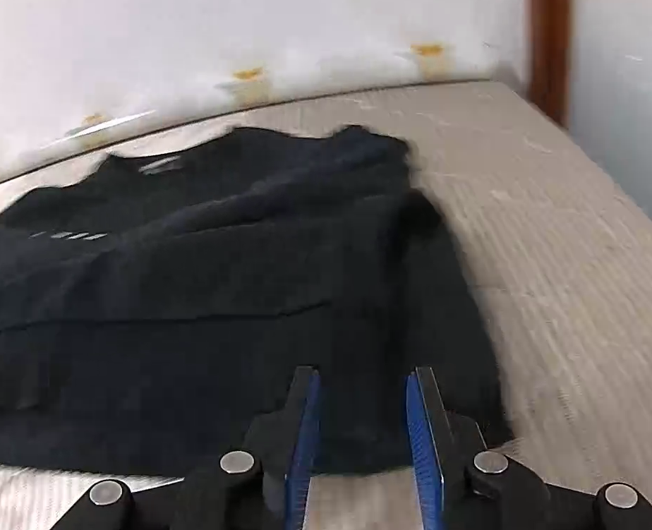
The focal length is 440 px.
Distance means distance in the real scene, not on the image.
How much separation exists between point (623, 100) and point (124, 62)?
2.244ft

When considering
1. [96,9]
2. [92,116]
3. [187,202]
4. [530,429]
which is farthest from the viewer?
[92,116]

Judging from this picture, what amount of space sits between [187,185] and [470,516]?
0.414 m

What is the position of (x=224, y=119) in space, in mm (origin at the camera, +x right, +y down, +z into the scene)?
(-137, -192, 548)

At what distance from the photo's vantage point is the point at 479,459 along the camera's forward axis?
0.072 meters

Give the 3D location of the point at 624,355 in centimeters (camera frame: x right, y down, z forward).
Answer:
(16.6, 5.1, 19.9)

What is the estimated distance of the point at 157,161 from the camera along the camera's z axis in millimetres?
475

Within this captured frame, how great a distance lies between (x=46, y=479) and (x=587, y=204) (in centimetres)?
43.0

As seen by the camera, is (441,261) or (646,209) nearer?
(441,261)

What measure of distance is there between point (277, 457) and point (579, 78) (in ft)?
2.116

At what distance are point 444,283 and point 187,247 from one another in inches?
6.38

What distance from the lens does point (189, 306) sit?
0.806 feet

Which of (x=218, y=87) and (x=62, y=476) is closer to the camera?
(x=62, y=476)

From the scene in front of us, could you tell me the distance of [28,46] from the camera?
19.70 inches

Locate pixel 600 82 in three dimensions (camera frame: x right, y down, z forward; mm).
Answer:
(360, -247, 459)

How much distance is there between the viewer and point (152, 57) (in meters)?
0.545

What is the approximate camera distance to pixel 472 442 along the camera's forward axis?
0.080 m

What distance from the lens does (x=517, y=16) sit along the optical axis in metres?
0.530

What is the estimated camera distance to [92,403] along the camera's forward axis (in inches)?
8.27

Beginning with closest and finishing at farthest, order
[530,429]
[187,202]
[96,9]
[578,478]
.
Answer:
[578,478] < [530,429] < [187,202] < [96,9]

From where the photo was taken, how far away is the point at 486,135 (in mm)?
415

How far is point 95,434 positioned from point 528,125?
47.8cm

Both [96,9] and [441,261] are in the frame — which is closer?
[441,261]
